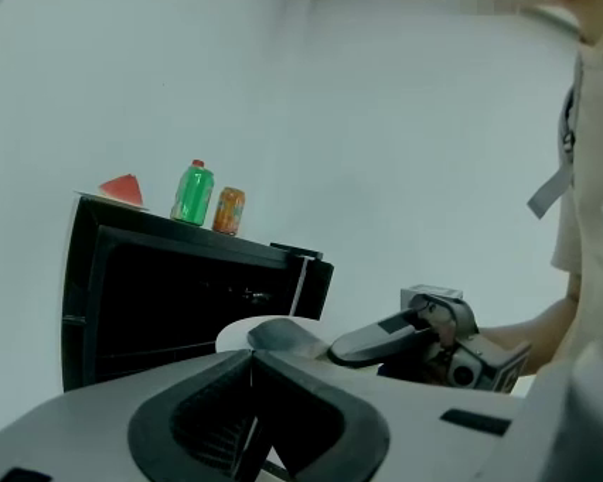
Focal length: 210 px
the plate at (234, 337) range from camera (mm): 198
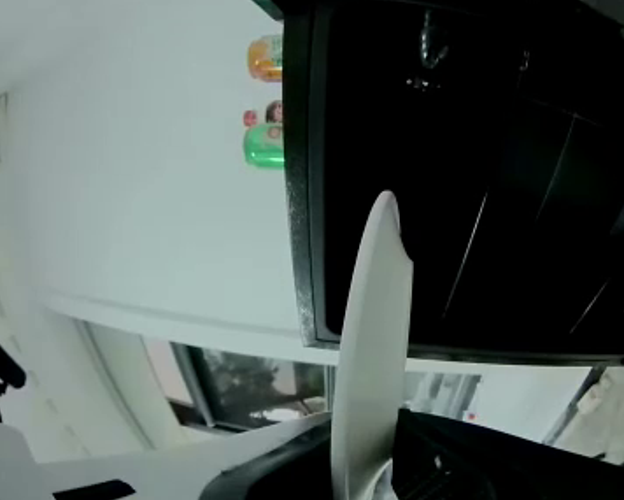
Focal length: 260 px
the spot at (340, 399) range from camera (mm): 81
